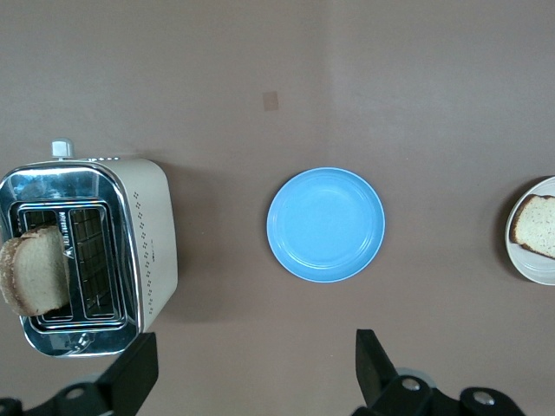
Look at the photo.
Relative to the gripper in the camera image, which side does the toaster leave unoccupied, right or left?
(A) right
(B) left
(A) right
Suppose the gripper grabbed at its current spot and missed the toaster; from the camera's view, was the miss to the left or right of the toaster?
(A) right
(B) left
(A) right
